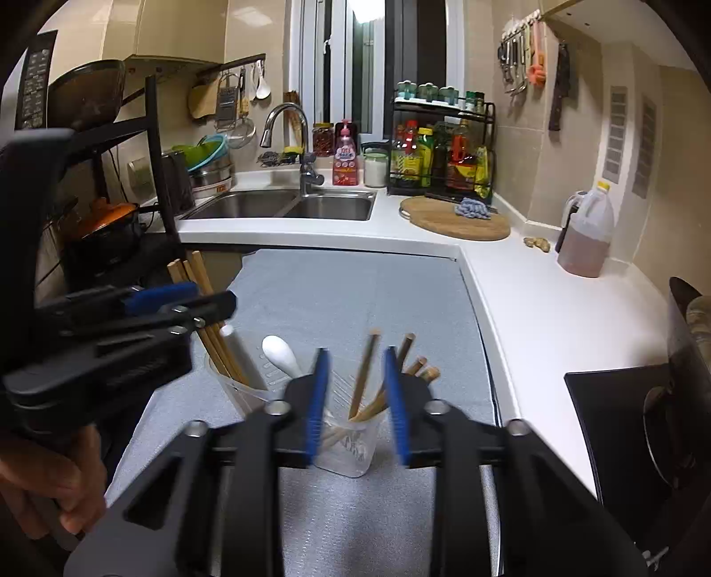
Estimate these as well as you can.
In this image, the depth of point column 293, row 83 is roughly 0.949 m.
In this image, the depth of point column 478, row 227 is roughly 0.671 m.
In this image, the depth of point column 258, row 88 is roughly 0.888 m.
In this image, the depth of point column 563, row 389 is roughly 0.267 m.
In this image, the depth of point column 543, row 242 is roughly 0.618 m.
In this image, the depth of point column 533, row 105 is roughly 0.507 m.
From where the picture was taken, point column 497, row 311 is about 0.407 m away.
